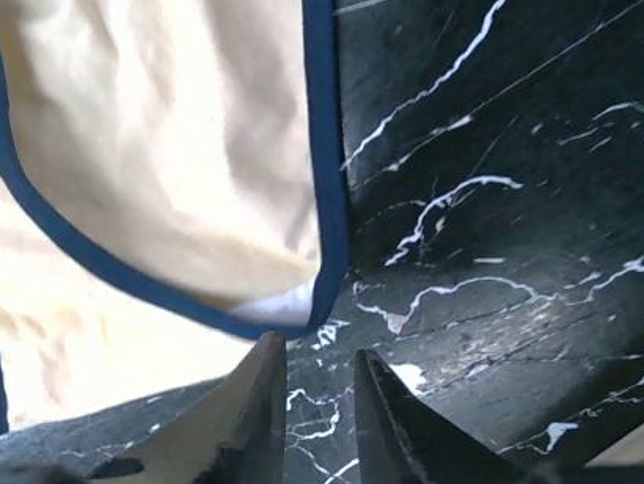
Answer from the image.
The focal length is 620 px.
[request] Tell me the distance from the viewpoint to point (x=570, y=13). I need it in centimetres.
[reply] Around 14.0 cm.
[request] Who's farther from the camera here, point (x=286, y=151) or point (x=76, y=321)?
[reply] Point (x=76, y=321) lies farther out.
[request] From the camera, how far is point (x=237, y=445), in centimetres?
[reply] It's about 9.2 cm away.
